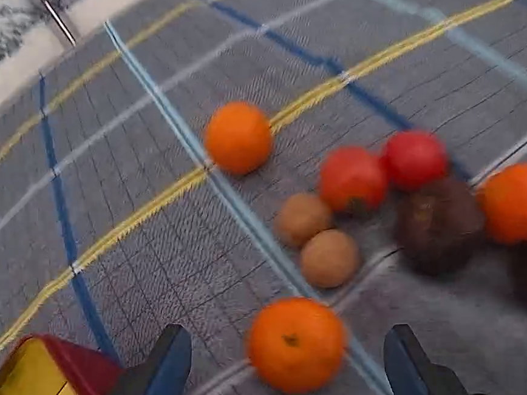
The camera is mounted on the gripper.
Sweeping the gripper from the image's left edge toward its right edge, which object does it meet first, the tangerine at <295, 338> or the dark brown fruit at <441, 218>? the tangerine
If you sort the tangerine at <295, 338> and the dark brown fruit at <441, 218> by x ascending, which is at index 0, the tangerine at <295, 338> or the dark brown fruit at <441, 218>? the tangerine
